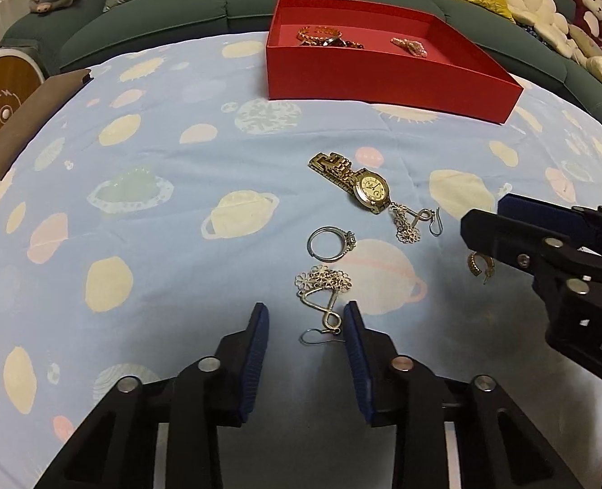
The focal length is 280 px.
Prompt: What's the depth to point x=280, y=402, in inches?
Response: Estimated at 4.2 inches.

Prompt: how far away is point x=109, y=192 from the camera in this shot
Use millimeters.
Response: Point x=109, y=192 sits about 161 millimeters away.

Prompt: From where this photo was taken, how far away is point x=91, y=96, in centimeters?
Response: I'd estimate 24.2 centimeters.

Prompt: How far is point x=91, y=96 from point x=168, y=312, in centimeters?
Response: 32.1 centimeters or so.

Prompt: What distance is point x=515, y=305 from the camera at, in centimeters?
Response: 12.6 centimeters from the camera.

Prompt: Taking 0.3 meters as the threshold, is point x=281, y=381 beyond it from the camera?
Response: No

